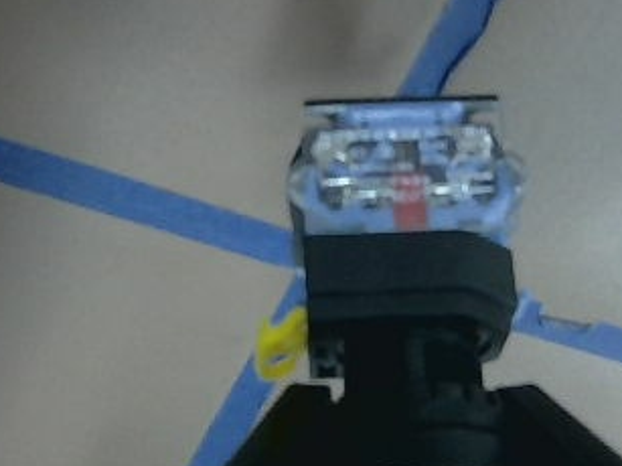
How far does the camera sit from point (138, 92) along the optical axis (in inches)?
7.31

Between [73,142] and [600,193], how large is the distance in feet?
0.376

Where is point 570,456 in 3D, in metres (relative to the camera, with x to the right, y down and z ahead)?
(0.034, 0.029, 0.124)

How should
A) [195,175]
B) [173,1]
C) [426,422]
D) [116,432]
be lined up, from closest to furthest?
[426,422] → [173,1] → [195,175] → [116,432]

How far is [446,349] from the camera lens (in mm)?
141

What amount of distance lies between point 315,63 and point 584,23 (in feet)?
0.178

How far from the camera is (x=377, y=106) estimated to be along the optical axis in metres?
0.155

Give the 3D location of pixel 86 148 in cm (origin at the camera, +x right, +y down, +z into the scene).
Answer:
(-4.5, -1.7, 19.2)

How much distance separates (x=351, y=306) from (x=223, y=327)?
0.088 m

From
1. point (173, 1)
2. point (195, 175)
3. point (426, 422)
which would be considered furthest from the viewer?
point (195, 175)

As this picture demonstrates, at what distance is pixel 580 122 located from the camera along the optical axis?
7.83 inches

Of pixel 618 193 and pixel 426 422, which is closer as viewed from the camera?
pixel 426 422

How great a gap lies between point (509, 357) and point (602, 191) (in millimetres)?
52

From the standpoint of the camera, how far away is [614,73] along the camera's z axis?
193 millimetres

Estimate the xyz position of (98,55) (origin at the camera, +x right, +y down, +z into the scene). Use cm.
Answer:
(-4.0, -3.4, 18.0)

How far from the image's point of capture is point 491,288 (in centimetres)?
14.3

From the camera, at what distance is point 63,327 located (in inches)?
8.64

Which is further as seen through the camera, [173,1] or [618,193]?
[618,193]

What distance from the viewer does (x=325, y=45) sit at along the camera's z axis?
18.3 cm

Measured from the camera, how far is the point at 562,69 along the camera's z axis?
19.1 cm

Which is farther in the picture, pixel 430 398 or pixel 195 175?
pixel 195 175

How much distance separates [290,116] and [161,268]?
0.155 feet

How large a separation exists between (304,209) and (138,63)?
2.10 inches
